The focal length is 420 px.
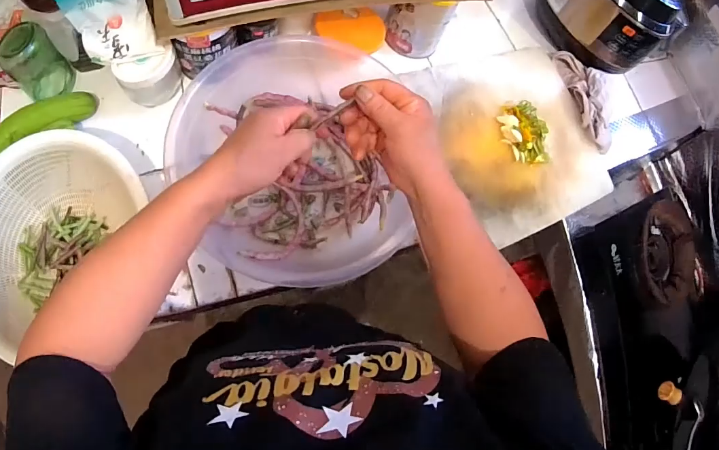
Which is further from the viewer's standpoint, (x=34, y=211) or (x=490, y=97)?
(x=490, y=97)

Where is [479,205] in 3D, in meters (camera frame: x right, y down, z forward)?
(0.180, -0.025, 0.607)

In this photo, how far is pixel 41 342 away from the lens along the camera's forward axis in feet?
0.800

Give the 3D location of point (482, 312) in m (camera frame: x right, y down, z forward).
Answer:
(0.118, 0.083, 0.379)

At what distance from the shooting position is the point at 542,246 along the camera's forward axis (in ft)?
3.446

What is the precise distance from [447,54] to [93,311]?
661 millimetres

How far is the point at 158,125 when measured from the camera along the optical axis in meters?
0.550

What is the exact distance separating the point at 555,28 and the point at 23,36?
957mm

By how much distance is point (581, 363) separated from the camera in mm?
920

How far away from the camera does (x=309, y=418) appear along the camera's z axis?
25.6cm

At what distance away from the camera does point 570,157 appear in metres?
0.667

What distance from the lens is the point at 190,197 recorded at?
308 mm

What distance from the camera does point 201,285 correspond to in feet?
1.674

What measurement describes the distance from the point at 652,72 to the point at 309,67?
3.060 ft

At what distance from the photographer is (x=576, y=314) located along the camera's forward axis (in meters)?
0.939

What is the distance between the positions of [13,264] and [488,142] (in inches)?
29.45

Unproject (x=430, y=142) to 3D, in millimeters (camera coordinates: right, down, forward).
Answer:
(67, -74, 381)

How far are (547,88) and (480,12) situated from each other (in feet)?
0.665

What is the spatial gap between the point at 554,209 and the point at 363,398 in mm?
495
